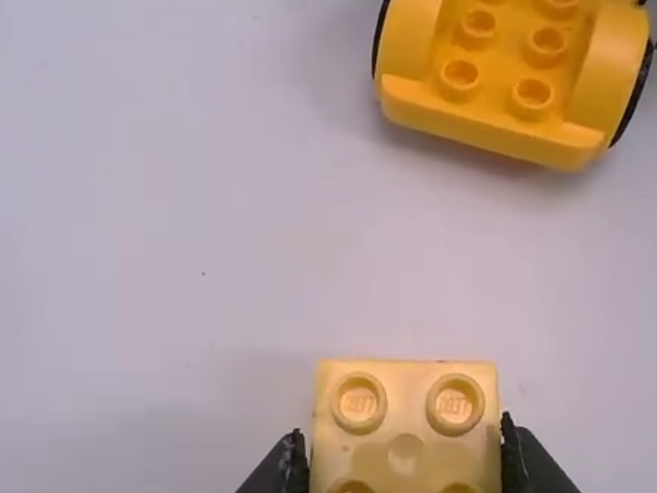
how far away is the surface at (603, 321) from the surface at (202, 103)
0.114 metres
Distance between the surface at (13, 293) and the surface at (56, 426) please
0.033 metres
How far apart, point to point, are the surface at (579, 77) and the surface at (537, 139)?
0.015 metres
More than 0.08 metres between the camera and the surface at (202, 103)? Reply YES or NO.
YES
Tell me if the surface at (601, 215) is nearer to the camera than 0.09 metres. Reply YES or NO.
NO
